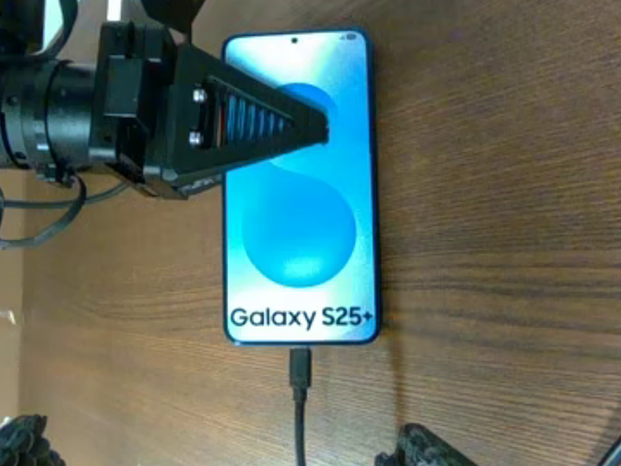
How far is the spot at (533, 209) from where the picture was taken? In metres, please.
about 0.229 metres
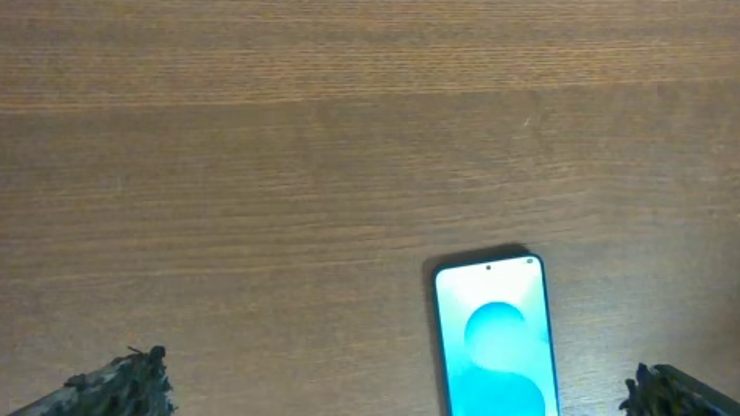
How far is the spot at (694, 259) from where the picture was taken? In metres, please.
about 0.348 metres
